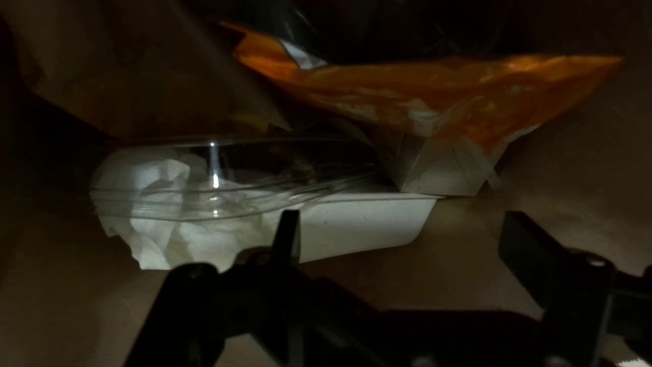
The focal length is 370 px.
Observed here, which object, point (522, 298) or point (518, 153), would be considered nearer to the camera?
point (522, 298)

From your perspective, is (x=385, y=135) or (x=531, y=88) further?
(x=385, y=135)

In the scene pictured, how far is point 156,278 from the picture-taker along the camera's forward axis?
8.94 inches

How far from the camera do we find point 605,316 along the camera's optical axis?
85mm

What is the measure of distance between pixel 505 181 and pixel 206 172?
0.231m

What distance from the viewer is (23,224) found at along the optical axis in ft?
0.596

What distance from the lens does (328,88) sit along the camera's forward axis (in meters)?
0.141

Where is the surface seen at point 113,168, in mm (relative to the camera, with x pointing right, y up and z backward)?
(-107, 8, -185)

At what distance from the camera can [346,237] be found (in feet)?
0.813

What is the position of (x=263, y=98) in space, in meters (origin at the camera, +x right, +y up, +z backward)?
(-0.040, 0.053, -0.227)

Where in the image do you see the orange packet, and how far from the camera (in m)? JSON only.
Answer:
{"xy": [459, 96], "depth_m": 0.137}

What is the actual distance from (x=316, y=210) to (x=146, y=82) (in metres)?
0.127

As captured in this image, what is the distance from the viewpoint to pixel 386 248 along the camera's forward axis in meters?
0.344

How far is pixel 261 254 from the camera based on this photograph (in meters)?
0.116

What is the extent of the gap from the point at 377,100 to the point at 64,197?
17.9 cm

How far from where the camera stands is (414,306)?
0.295 meters

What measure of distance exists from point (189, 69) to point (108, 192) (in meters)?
0.088

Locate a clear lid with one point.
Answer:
(251, 163)

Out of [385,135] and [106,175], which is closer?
[106,175]
